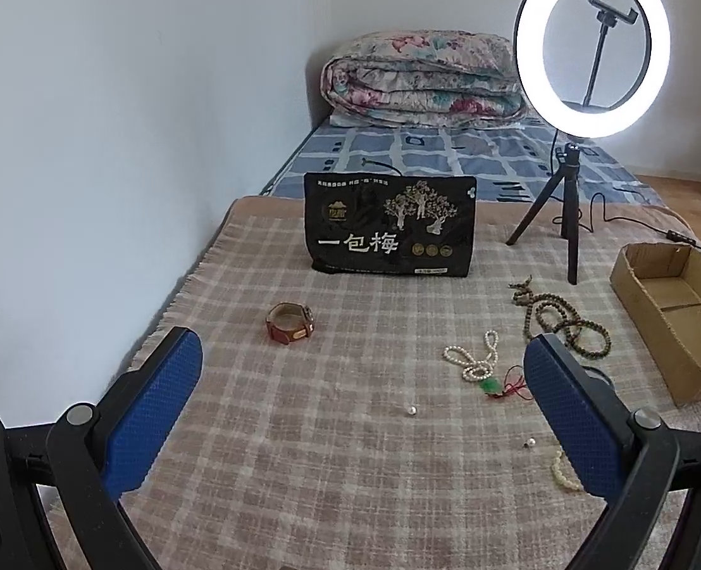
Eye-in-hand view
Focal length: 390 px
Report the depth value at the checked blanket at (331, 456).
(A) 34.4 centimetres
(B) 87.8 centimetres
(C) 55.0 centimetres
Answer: (A) 34.4 centimetres
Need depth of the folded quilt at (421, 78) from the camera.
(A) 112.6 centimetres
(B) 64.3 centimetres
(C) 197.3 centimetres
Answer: (A) 112.6 centimetres
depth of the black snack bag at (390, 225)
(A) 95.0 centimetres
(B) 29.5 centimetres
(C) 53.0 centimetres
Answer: (C) 53.0 centimetres
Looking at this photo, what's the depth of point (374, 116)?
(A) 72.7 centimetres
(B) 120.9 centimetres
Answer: (B) 120.9 centimetres
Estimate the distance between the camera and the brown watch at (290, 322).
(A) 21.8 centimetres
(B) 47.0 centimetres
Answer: (B) 47.0 centimetres
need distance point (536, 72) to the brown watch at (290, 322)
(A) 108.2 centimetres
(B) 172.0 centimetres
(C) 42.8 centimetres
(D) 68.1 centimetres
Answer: (C) 42.8 centimetres
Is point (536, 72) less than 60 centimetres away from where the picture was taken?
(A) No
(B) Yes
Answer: (B) Yes
